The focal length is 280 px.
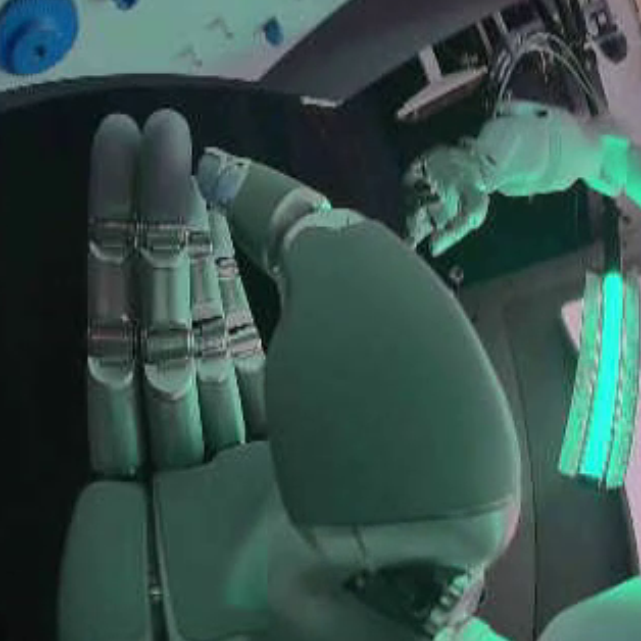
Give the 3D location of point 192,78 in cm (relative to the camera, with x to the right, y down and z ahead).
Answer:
(-15.2, -23.2, 25.4)

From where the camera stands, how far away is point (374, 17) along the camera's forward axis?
1.035ft

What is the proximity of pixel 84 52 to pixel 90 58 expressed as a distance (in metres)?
0.010

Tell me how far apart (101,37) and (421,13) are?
50.2 cm

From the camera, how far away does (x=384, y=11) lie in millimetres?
307

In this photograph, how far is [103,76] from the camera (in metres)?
0.157

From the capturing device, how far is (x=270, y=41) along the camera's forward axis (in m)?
0.240

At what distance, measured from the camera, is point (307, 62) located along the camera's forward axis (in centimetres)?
37.9

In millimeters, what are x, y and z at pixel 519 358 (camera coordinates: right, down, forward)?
(1558, 279, 1863)

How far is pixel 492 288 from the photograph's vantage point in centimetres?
244.0

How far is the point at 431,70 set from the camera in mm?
1279

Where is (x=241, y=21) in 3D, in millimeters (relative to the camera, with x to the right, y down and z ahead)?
(-77, -247, 206)

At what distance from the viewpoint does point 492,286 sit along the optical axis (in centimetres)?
244.8

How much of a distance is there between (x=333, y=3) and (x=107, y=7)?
0.863 feet

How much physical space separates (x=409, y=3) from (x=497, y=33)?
1146 mm

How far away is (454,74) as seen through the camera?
1229 mm
